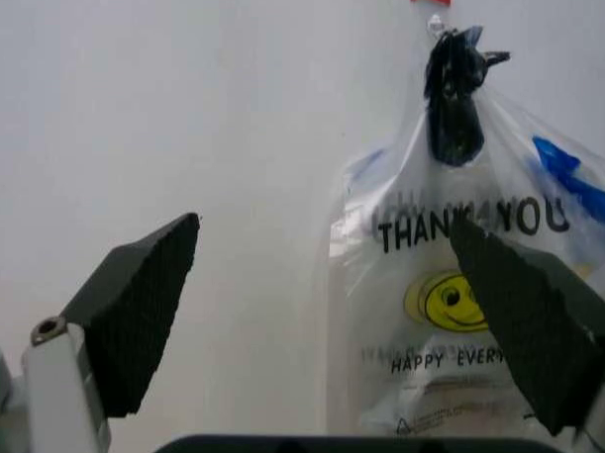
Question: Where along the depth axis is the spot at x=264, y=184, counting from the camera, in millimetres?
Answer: 433

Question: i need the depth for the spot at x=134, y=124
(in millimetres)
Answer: 401

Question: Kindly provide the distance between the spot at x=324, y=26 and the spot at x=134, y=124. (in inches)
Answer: 10.3

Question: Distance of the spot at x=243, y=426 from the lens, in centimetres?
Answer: 47.5

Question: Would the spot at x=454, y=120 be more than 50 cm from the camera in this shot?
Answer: no

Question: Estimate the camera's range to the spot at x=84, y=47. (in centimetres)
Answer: 38.2

